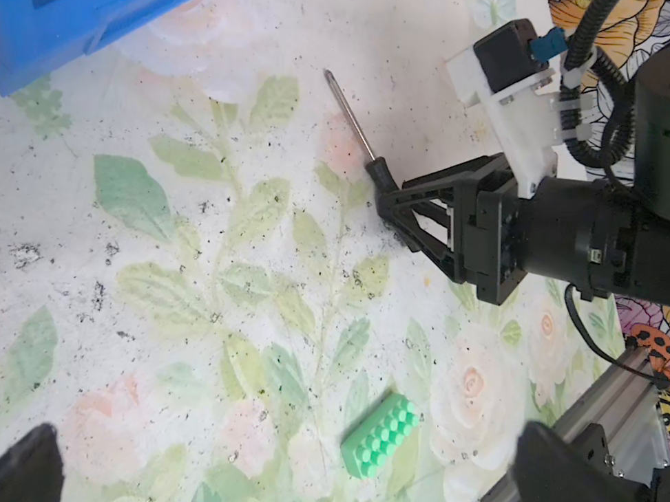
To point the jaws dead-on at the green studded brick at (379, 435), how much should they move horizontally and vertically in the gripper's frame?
It's 0.058 m to the right and 0.178 m down in the gripper's frame.
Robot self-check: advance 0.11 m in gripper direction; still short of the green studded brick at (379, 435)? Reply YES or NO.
YES
